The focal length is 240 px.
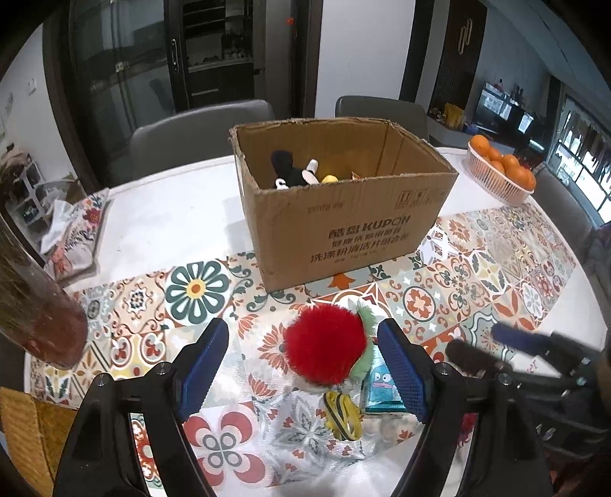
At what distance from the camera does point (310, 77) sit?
996 millimetres

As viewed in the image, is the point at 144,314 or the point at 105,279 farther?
the point at 105,279

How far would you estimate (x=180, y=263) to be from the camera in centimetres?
30.2

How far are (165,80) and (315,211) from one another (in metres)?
1.374

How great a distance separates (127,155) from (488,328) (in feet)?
5.901

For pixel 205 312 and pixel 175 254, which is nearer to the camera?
pixel 205 312

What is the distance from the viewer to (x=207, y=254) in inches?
12.32

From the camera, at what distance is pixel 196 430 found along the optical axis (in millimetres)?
177

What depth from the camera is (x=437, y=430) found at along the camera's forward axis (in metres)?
0.046

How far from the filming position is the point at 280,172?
0.700 feet

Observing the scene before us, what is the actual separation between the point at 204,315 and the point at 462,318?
1.120 feet

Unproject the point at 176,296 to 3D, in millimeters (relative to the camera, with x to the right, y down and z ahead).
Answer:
(-163, 47, 271)

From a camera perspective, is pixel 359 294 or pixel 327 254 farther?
pixel 359 294

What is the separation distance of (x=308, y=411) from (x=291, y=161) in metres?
0.250

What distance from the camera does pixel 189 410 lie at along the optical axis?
6.4cm

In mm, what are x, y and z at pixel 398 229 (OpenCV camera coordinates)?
(112, -36, 257)

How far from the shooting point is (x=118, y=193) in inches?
16.06

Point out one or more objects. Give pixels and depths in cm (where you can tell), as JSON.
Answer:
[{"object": "cardboard box", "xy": [343, 226], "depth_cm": 21.9}, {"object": "black mouse plush", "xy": [294, 174], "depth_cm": 22.0}, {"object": "blue packet", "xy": [382, 387], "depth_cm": 19.3}, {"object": "floral pouch", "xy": [76, 237]}, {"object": "small yellow striped toy", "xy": [341, 414], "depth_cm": 18.0}]
